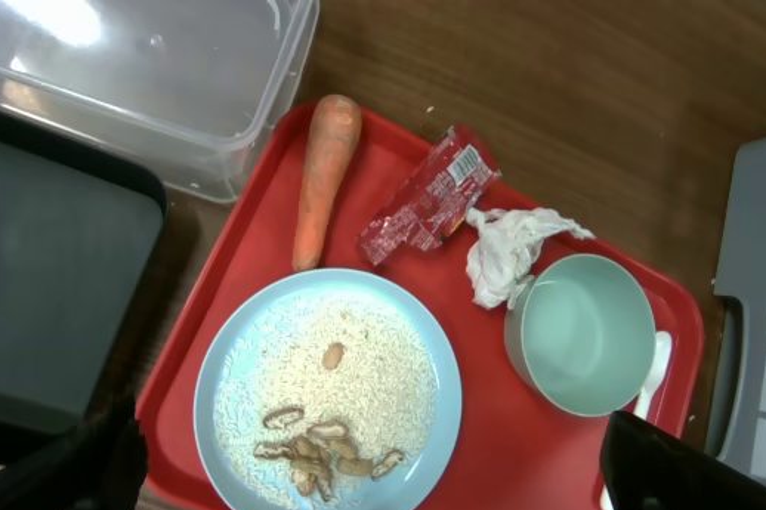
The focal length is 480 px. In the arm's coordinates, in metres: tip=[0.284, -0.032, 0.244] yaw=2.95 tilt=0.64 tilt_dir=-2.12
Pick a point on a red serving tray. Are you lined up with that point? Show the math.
Red serving tray: at (522, 481)
Spot straight below the gripper: (282, 364)
Error right in the picture ≈ 0.190 m
Error up in the picture ≈ -0.093 m
Picture right, in the arm's axes = (cos(yaw), sin(yaw)) = (cos(2.95), sin(2.95)) = (-0.982, 0.190)
Picture up, in the arm's axes = (-sin(yaw), cos(yaw)) = (-0.190, -0.982)
Move = error right × picture right + error up × picture up = 0.190 × (-0.982, 0.190) + (-0.093) × (-0.190, -0.982) = (-0.169, 0.127) m
Goal = tip + move = (0.284, -0.032) + (-0.169, 0.127) = (0.115, 0.095) m
Length of the move = √((-0.169)² + 0.127²) = 0.211 m
Lined up (within 0.02 m)? 0.211 ≥ 0.02, so no
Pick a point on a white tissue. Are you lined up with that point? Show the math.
White tissue: at (515, 231)
Spot straight below the gripper: (282, 364)
Error right in the picture ≈ 0.170 m
Error up in the picture ≈ 0.099 m
Picture right, in the arm's axes = (cos(yaw), sin(yaw)) = (cos(2.95), sin(2.95)) = (-0.982, 0.190)
Picture up, in the arm's axes = (-sin(yaw), cos(yaw)) = (-0.190, -0.982)
Move = error right × picture right + error up × picture up = 0.170 × (-0.982, 0.190) + 0.099 × (-0.190, -0.982) = (-0.186, -0.065) m
Goal = tip + move = (0.284, -0.032) + (-0.186, -0.065) = (0.098, -0.097) m
Length of the move = √((-0.186)² + (-0.065)²) = 0.197 m
Lined up (within 0.02 m)? 0.197 ≥ 0.02, so no
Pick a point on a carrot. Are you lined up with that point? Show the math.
Carrot: at (337, 117)
Spot straight below the gripper: (282, 364)
Error right in the picture ≈ 0.030 m
Error up in the picture ≈ 0.169 m
Picture right, in the arm's axes = (cos(yaw), sin(yaw)) = (cos(2.95), sin(2.95)) = (-0.982, 0.190)
Picture up, in the arm's axes = (-sin(yaw), cos(yaw)) = (-0.190, -0.982)
Move = error right × picture right + error up × picture up = 0.030 × (-0.982, 0.190) + 0.169 × (-0.190, -0.982) = (-0.062, -0.160) m
Goal = tip + move = (0.284, -0.032) + (-0.062, -0.160) = (0.222, -0.192) m
Length of the move = √((-0.062)² + (-0.160)²) = 0.172 m
Lined up (within 0.02 m)? 0.172 ≥ 0.02, so no
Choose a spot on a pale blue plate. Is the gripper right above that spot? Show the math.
Pale blue plate: at (391, 497)
Spot straight below the gripper: (282, 364)
Error right in the picture ≈ 0.079 m
Error up in the picture ≈ -0.094 m
Picture right, in the arm's axes = (cos(yaw), sin(yaw)) = (cos(2.95), sin(2.95)) = (-0.982, 0.190)
Picture up, in the arm's axes = (-sin(yaw), cos(yaw)) = (-0.190, -0.982)
Move = error right × picture right + error up × picture up = 0.079 × (-0.982, 0.190) + (-0.094) × (-0.190, -0.982) = (-0.060, 0.107) m
Goal = tip + move = (0.284, -0.032) + (-0.060, 0.107) = (0.224, 0.075) m
Length of the move = √((-0.060)² + 0.107²) = 0.123 m
Lined up (within 0.02 m)? 0.123 ≥ 0.02, so no
